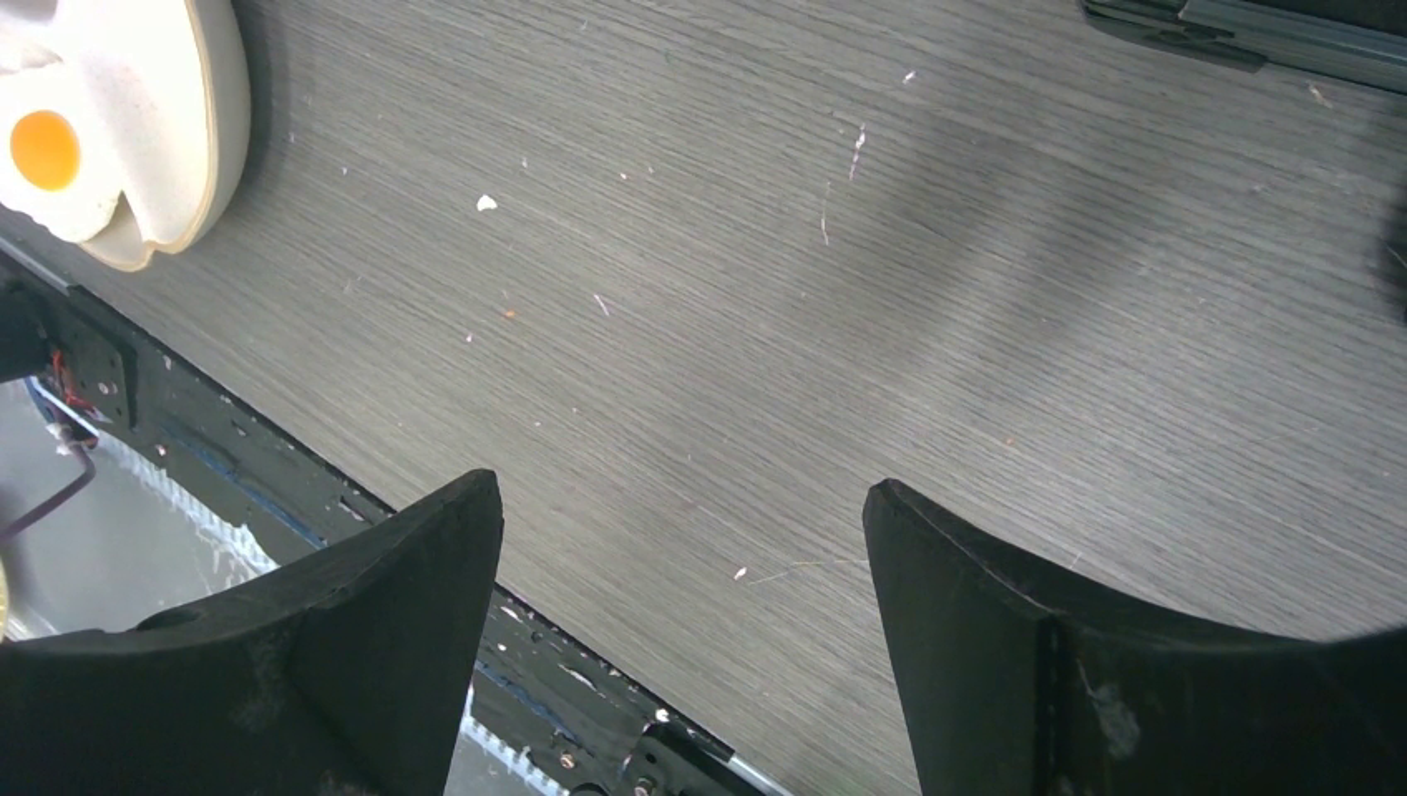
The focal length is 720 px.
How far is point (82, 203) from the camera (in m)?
0.371
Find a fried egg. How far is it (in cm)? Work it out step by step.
Location: (60, 178)
Edges: (60, 63), (60, 237)
Apparent size = 237 - 63 = 174 px
Real size ≈ 8.8 cm
Distance from the camera = focal length * real size / apparent size = 720 * 8.8 / 174 = 36.4 cm
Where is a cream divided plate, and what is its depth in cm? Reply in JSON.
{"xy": [125, 73], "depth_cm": 33.4}
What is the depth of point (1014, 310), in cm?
21.7
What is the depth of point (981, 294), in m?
0.220
